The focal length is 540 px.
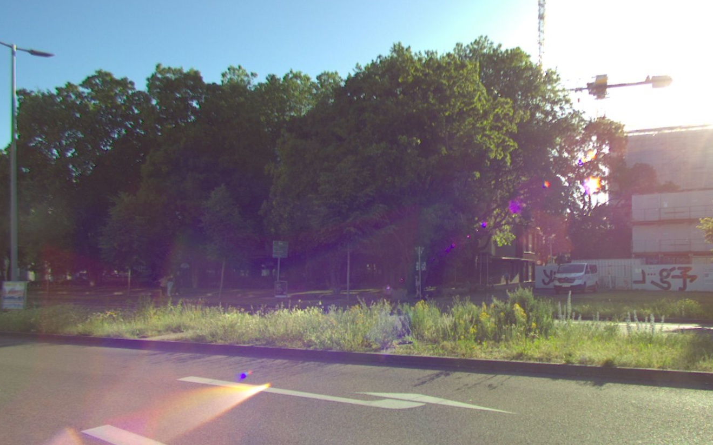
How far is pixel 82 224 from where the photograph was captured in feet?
160

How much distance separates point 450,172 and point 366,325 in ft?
77.1

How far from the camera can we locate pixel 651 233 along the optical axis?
47352 millimetres

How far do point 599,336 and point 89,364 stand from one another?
916cm

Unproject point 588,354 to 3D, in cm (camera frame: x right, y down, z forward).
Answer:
(330, 181, 727)

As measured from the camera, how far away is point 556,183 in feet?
153

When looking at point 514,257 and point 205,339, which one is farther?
point 514,257

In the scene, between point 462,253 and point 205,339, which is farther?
point 462,253

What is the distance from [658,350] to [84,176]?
159ft

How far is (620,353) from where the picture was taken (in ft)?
23.6

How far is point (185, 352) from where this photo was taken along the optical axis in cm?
1027

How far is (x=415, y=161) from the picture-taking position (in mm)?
30228

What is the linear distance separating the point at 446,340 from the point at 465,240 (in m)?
25.8

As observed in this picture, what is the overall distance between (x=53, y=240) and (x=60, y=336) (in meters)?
35.9

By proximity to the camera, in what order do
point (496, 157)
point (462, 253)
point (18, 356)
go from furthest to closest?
point (462, 253) → point (496, 157) → point (18, 356)

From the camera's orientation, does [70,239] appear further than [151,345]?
Yes

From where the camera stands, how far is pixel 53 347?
1202 centimetres

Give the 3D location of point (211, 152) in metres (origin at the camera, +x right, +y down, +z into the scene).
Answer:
(-11.75, -5.57, 46.51)

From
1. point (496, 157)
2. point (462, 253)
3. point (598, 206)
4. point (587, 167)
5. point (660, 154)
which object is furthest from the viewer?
point (660, 154)

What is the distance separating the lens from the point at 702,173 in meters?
68.1

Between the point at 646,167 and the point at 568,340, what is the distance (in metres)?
56.9

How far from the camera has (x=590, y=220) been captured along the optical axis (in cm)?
5082

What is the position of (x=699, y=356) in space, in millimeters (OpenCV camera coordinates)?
(4803, 1814, 6998)
